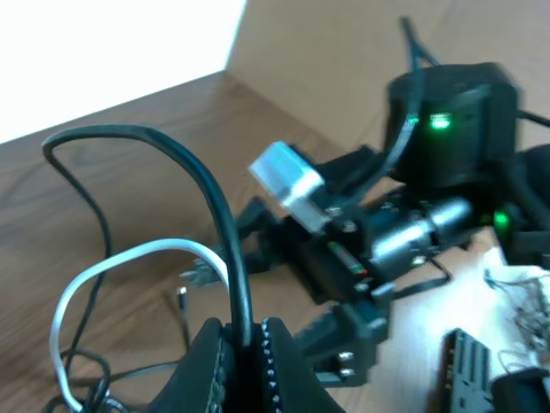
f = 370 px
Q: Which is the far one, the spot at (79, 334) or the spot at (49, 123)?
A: The spot at (49, 123).
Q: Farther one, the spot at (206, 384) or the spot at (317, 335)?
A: The spot at (317, 335).
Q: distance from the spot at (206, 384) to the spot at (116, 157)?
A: 61.7 centimeters.
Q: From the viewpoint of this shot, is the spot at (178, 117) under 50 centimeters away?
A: No.
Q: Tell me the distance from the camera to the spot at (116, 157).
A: 61.1 centimeters.
